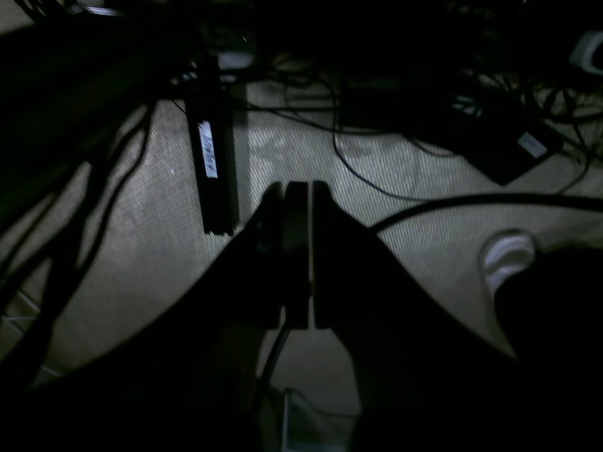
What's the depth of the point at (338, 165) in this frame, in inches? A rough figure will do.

25 inches

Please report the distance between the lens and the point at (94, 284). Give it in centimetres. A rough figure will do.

87 centimetres

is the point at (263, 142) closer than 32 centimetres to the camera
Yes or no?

no

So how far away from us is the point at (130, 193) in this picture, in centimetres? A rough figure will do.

70 centimetres

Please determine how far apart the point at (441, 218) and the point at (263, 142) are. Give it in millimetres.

391 millimetres

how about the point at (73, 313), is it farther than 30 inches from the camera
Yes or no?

yes

